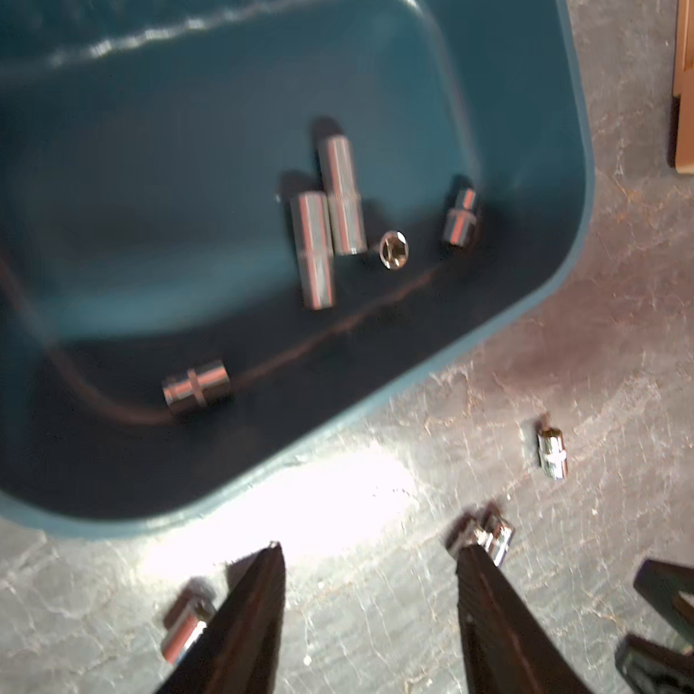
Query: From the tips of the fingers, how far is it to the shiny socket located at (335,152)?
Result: approximately 15.3 centimeters
